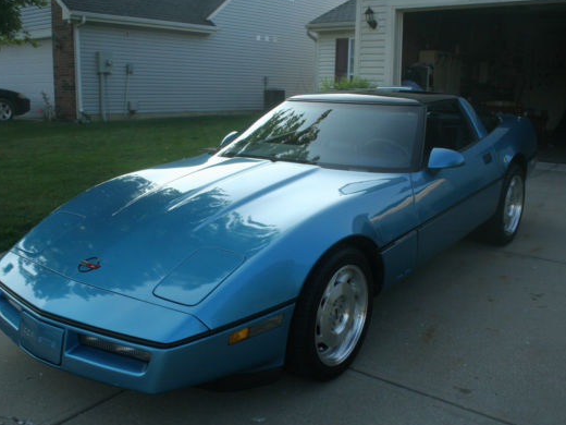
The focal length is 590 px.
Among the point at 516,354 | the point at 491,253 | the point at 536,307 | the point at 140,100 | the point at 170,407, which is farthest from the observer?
the point at 140,100

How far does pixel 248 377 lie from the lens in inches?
103

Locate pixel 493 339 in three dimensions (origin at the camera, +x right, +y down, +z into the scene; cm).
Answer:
(127, 76, 356)

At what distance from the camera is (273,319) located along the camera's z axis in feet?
8.49

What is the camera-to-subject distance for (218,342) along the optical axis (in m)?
2.41

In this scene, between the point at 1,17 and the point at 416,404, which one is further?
the point at 1,17

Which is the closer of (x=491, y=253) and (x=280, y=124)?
(x=280, y=124)

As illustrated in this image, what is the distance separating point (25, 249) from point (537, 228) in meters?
4.96

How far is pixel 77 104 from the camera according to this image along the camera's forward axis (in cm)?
1641

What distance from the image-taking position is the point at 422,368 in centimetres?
319

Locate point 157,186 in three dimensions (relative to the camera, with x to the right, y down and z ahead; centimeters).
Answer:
(-77, -16, 357)

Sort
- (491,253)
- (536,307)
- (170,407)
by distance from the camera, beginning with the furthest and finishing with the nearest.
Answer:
(491,253)
(536,307)
(170,407)

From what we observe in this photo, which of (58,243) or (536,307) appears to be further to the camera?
(536,307)

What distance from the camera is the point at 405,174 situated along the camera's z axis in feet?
12.3

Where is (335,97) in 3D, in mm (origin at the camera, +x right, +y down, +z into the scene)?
(398, -867, 4448)

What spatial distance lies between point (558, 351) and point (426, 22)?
10.3 meters

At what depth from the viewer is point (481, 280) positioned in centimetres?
456

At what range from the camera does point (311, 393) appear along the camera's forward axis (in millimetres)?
2924

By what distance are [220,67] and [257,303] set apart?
18.9 metres

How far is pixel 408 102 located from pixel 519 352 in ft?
6.02

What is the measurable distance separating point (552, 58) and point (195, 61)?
10.8 m

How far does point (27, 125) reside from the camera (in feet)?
48.7

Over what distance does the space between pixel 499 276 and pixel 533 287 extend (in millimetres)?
299
